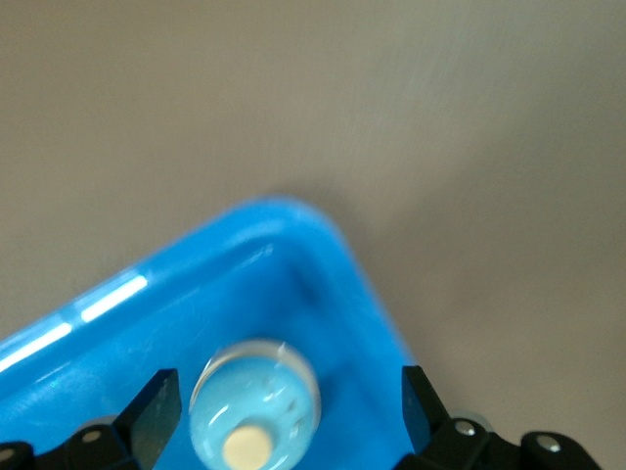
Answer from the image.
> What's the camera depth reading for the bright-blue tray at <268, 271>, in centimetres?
20 centimetres
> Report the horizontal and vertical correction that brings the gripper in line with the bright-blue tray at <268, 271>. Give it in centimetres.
1 centimetre left and 4 centimetres up
